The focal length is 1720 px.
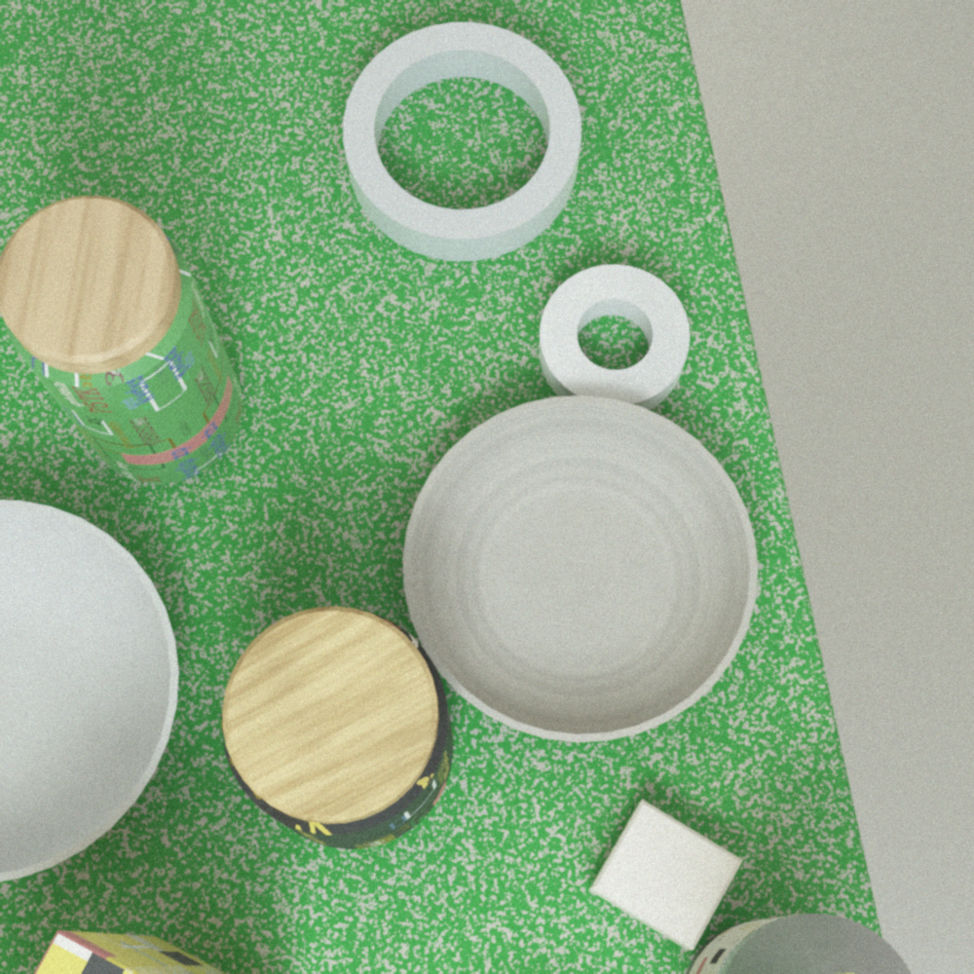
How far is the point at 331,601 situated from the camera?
710mm

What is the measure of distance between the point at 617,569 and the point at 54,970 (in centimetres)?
28.8

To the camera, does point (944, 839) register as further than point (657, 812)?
Yes

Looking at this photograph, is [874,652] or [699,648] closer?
[699,648]

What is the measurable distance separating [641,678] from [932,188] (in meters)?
0.912

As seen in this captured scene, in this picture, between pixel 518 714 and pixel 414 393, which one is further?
pixel 414 393

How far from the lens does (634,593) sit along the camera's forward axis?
707 mm

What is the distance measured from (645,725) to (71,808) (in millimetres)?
227

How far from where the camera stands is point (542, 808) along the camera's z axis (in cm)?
68.8

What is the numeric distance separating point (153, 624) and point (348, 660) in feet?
0.381

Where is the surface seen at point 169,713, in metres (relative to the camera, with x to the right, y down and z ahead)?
(-0.120, 0.086, 0.652)

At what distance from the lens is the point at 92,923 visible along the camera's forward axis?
0.677 m

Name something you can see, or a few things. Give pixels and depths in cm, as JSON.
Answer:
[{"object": "block", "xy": [665, 875], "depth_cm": 66.0}]

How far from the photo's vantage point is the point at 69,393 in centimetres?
60.9

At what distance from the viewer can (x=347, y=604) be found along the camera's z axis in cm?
71.0

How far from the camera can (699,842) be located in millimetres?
663

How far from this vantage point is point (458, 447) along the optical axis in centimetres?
69.6

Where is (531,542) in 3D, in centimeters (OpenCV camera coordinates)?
(1.8, 2.3, 71.3)
